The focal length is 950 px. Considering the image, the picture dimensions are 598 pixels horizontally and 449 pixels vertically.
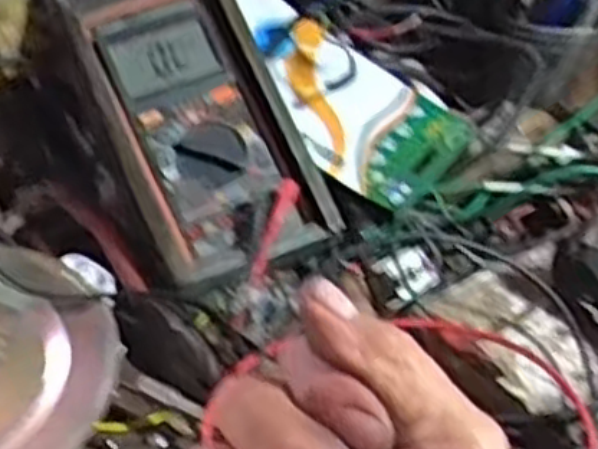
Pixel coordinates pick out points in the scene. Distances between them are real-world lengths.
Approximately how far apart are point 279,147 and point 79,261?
0.449 feet

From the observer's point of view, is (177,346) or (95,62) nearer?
(177,346)

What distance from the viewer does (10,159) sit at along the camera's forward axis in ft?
2.170

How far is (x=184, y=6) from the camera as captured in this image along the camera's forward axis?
593 millimetres

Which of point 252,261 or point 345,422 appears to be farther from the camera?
point 252,261

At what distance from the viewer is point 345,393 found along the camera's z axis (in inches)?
10.25

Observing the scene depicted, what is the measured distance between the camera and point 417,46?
720mm

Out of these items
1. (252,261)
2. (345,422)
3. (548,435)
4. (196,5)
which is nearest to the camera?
(345,422)

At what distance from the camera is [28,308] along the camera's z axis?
51.2cm

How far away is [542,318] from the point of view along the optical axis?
523 mm

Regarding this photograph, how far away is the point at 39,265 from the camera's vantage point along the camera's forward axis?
0.533 metres

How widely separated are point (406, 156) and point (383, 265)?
97 millimetres

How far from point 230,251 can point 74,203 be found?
0.108 meters

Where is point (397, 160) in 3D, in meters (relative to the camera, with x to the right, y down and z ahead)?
(0.062, -0.041, 0.615)

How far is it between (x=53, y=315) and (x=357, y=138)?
0.768 feet

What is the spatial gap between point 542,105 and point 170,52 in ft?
0.895

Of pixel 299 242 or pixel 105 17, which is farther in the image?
pixel 105 17

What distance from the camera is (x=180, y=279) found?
20.25 inches

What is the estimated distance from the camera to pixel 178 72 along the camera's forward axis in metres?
0.578

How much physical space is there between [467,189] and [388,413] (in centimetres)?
39.1

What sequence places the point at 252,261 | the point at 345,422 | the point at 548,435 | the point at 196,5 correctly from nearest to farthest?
the point at 345,422
the point at 548,435
the point at 252,261
the point at 196,5

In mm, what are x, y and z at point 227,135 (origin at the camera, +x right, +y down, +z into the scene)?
(-43, -53, 570)

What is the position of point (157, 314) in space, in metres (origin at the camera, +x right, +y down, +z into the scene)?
(-0.078, 0.049, 0.512)
